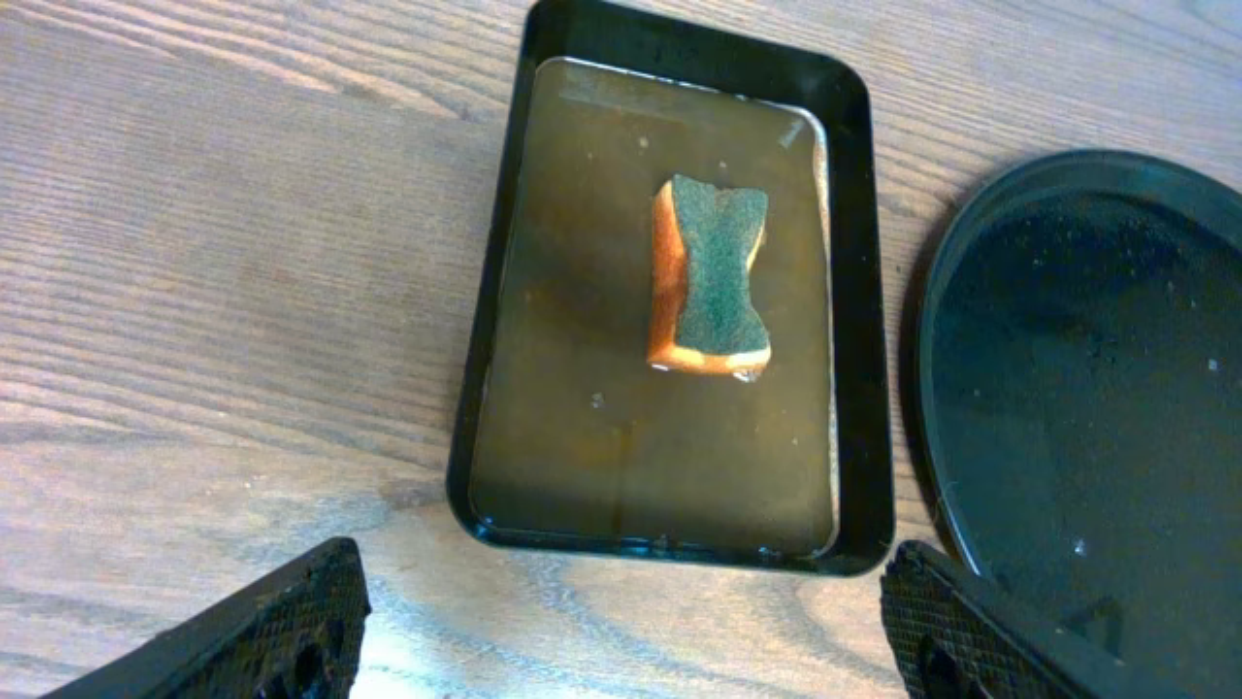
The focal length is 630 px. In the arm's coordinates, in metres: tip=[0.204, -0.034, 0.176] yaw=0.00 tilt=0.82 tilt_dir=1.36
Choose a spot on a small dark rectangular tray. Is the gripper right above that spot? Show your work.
Small dark rectangular tray: pixel (596, 32)
Spot straight below the gripper: (523, 571)
Offset right in the picture ≈ 0.018 m
Offset up in the picture ≈ 0.268 m
Picture right, in the arm's axes = (cos(yaw), sin(yaw)) = (cos(0.00), sin(0.00)) = (1.000, 0.000)
Picture up, in the arm's axes = (-sin(yaw), cos(yaw)) = (0.000, 1.000)
Move = offset right * picture right + offset up * picture up = 0.018 * (1.000, 0.000) + 0.268 * (0.000, 1.000) = (0.018, 0.268) m
Goal = tip + move = (0.204, -0.034) + (0.018, 0.268) = (0.222, 0.234) m
Distance to move = sqrt(0.018^2 + 0.268^2) = 0.269 m
Lined up (within 0.02 m)? 0.269 >= 0.02, so no
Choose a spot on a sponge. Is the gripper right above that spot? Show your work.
Sponge: pixel (709, 332)
Spot straight below the gripper: (523, 571)
Offset right in the picture ≈ 0.073 m
Offset up in the picture ≈ 0.102 m
Picture right, in the arm's axes = (cos(yaw), sin(yaw)) = (cos(0.00), sin(0.00)) = (1.000, 0.000)
Picture up, in the arm's axes = (-sin(yaw), cos(yaw)) = (0.000, 1.000)
Move = offset right * picture right + offset up * picture up = 0.073 * (1.000, 0.000) + 0.102 * (0.000, 1.000) = (0.073, 0.102) m
Goal = tip + move = (0.204, -0.034) + (0.073, 0.102) = (0.277, 0.068) m
Distance to move = sqrt(0.073^2 + 0.102^2) = 0.125 m
Lined up (within 0.02 m)? 0.125 >= 0.02, so no
